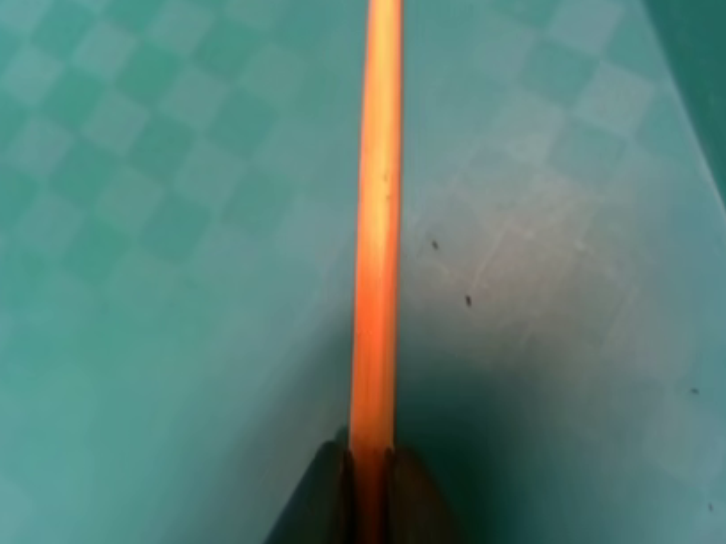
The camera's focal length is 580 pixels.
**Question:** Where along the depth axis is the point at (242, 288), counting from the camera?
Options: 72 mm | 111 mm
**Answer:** 111 mm

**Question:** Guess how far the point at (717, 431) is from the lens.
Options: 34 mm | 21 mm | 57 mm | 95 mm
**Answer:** 95 mm

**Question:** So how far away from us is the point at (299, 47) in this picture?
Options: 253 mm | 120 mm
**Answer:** 120 mm

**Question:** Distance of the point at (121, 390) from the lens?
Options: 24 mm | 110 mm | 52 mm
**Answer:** 110 mm

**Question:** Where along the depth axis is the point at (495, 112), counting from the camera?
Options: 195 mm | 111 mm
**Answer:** 111 mm

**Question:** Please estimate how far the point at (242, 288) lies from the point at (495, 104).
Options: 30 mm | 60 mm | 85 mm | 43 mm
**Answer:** 60 mm

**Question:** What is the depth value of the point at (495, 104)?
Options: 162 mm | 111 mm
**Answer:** 111 mm

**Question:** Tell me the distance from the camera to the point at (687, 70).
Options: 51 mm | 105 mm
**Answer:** 105 mm

